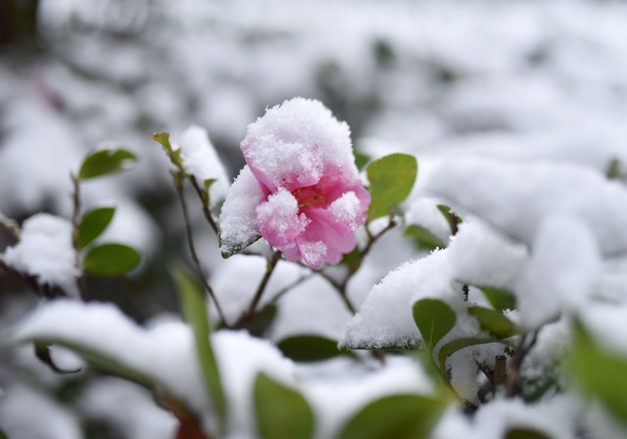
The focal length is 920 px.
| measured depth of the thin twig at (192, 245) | 39.4 cm |
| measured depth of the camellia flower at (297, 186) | 35.9 cm |
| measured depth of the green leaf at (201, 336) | 26.6 cm |
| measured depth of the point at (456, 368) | 35.8 cm |
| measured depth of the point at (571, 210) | 28.7 cm |
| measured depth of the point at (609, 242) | 28.6 cm |
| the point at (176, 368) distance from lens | 28.2 cm |
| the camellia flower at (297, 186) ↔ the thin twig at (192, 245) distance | 6.2 cm |
